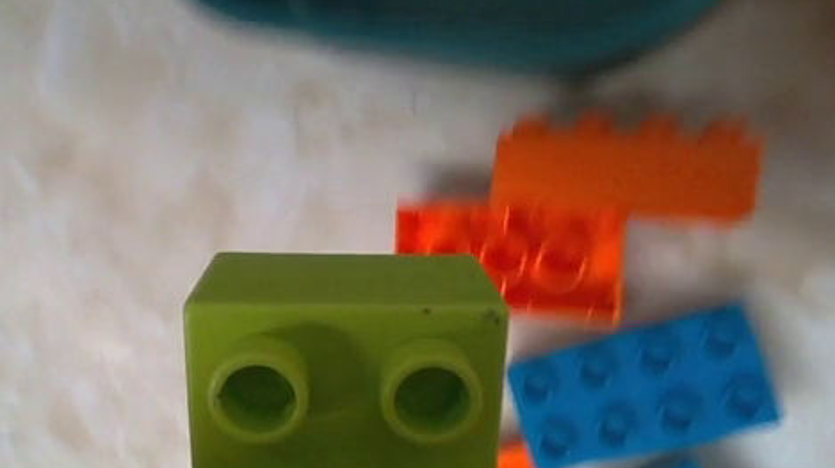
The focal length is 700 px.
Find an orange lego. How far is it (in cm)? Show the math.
Location: (654, 169)
Opposite edges: (498, 154), (759, 174)
Span in the image = √((759 - 498)² + (174 - 154)²) = 262 px
True span ≈ 6.2 cm
Distance = focal length · true span / span in the image = 700 · 6.2 / 262 = 16.6 cm
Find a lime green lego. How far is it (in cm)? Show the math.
Location: (346, 372)
Opposite edges: (193, 465), (494, 465)
Span in the image = 494 - 193 = 301 px
True span ≈ 3.1 cm
Distance = focal length · true span / span in the image = 700 · 3.1 / 301 = 7.2 cm
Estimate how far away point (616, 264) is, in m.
0.186
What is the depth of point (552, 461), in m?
0.194
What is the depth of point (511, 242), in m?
0.199
